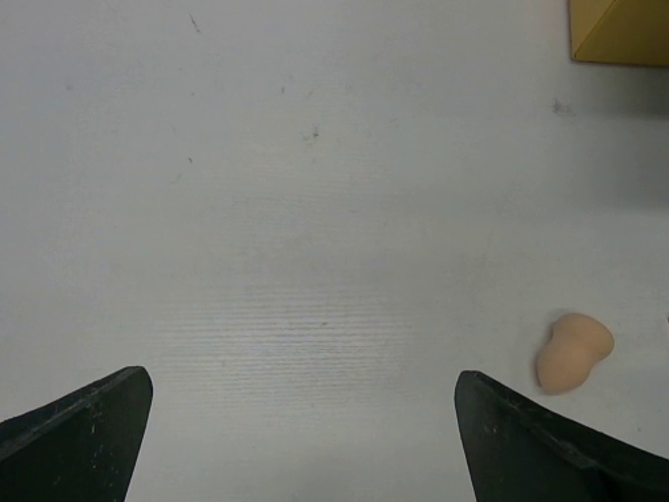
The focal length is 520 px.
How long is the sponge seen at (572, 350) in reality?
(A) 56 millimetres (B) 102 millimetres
A

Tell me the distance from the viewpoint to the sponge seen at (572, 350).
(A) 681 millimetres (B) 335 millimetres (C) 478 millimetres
B

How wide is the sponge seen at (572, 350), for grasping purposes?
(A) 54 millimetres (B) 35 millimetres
B

